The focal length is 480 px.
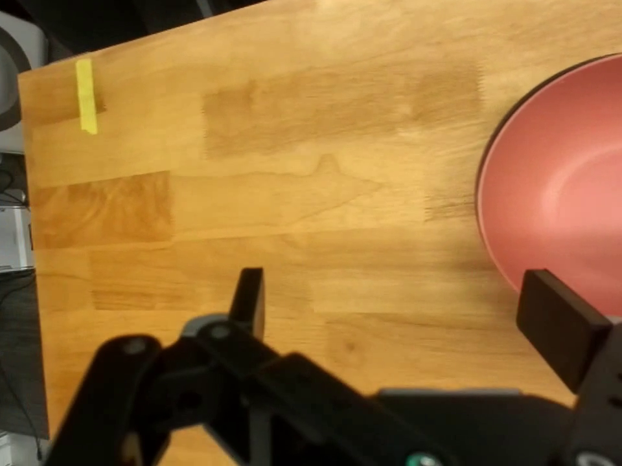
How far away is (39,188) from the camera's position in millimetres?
598

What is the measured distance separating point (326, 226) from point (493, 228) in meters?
0.157

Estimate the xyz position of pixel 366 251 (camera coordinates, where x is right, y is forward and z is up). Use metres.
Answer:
(0.050, 0.432, -0.017)

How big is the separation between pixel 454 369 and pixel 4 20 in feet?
5.658

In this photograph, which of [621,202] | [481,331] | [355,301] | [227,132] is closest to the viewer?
[621,202]

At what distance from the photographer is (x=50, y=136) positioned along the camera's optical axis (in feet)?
1.921

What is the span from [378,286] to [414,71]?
0.189 metres

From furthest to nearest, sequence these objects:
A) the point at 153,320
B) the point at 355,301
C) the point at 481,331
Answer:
the point at 153,320
the point at 355,301
the point at 481,331

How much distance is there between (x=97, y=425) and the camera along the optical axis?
0.273 ft

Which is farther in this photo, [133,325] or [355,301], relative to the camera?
[133,325]

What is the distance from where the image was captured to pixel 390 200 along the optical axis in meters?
0.421

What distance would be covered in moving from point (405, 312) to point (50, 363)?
1.535 ft

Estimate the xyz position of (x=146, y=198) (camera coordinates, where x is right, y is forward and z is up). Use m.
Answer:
(-0.185, 0.530, 0.039)

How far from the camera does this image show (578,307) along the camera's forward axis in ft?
0.428

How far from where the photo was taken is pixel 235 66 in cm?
47.7

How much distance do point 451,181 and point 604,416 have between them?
335 millimetres

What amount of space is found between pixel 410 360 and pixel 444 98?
0.748 feet

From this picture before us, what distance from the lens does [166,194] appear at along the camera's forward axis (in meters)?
0.518

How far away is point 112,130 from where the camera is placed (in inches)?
21.45

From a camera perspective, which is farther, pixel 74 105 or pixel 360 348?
pixel 74 105

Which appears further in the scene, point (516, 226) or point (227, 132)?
point (227, 132)

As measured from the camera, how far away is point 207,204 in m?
0.497

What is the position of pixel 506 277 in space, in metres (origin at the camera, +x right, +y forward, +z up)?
(0.131, 0.321, -0.030)
